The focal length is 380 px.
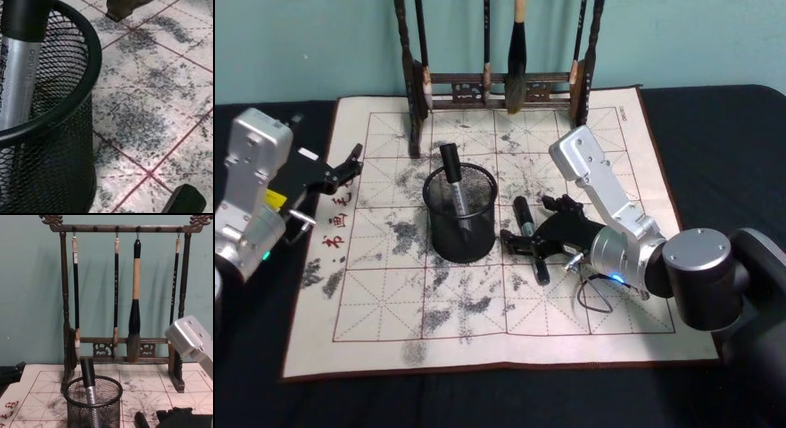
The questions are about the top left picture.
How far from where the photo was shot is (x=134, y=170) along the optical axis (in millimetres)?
223

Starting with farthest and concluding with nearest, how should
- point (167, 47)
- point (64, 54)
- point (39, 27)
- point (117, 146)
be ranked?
point (167, 47) → point (117, 146) → point (64, 54) → point (39, 27)

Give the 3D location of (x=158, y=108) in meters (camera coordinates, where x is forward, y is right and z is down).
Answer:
(0.254, 0.035, 0.001)

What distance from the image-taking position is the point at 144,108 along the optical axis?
254 mm

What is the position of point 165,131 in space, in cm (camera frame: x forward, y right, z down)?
(24.1, 3.8, 1.6)

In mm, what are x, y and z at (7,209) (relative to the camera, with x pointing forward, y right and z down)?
(156, -40, 42)

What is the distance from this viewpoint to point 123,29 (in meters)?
0.314

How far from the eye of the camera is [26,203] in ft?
0.517

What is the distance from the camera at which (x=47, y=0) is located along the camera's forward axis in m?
0.155

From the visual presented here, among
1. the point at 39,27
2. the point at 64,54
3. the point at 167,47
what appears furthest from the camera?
the point at 167,47

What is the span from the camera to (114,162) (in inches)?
8.91

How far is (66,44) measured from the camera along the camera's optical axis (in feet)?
0.583

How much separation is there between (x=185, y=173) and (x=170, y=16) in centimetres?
15.7

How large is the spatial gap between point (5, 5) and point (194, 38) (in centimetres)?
18.8

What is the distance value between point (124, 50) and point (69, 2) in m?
0.079

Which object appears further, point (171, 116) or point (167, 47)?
point (167, 47)

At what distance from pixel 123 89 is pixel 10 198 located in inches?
5.34

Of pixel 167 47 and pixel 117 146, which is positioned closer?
pixel 117 146

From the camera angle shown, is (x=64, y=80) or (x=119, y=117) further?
(x=119, y=117)

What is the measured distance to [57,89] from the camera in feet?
0.683

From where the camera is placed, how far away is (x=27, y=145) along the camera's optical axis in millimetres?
131

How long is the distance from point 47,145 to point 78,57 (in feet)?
0.168
